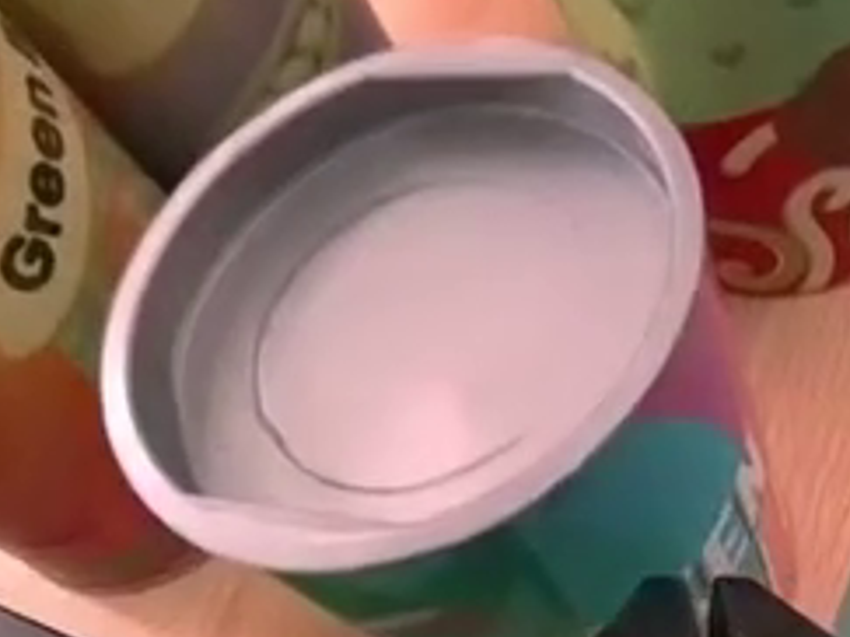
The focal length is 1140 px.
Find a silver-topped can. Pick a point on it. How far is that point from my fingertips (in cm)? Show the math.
Where the fingertips would meet: at (703, 625), depth ~ 11.0 cm
Silver-topped can: at (421, 386), depth ~ 11.3 cm
Ahead = object depth - fingertip depth = 11.3 - 11.0 = 0.3 cm
Right of the fingertips ~ -2.8 cm
Down from the fingertips ~ -2.3 cm
Distance = sqrt(ahead**2 + right**2 + down**2) = sqrt(0.3**2 + (-2.8)**2 + (-2.3)**2) = 3.6 cm
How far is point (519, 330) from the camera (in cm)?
11.3
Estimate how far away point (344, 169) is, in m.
0.128
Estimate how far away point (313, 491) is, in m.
0.110
